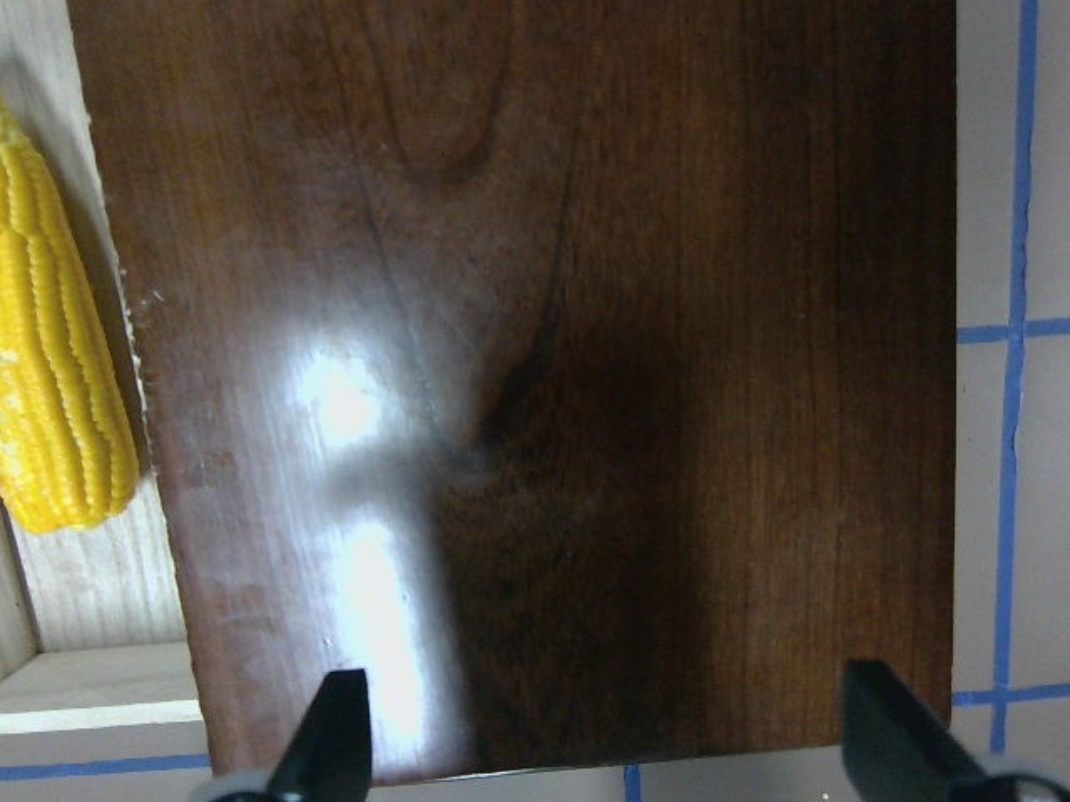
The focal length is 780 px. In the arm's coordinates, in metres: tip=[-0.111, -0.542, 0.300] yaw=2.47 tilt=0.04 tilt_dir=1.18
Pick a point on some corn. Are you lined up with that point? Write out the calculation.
Corn: pixel (69, 458)
Going straight down, the gripper lands at: (576, 536)
Error right in the image ~ -0.193 m
Error up in the image ~ 0.020 m
Image right, in the arm's axes = (cos(yaw), sin(yaw)) = (cos(2.47), sin(2.47)) = (-0.783, 0.622)
Image up, in the arm's axes = (-sin(yaw), cos(yaw)) = (-0.622, -0.783)
Move = error right * image right + error up * image up = -0.193 * (-0.783, 0.622) + 0.020 * (-0.622, -0.783) = (0.139, -0.136) m
Target = tip + move = (-0.111, -0.542) + (0.139, -0.136) = (0.028, -0.678) m
Distance to move = sqrt(0.139**2 + (-0.136)**2) = 0.194 m
Lined up (within 0.02 m)? 0.194 >= 0.02, so no
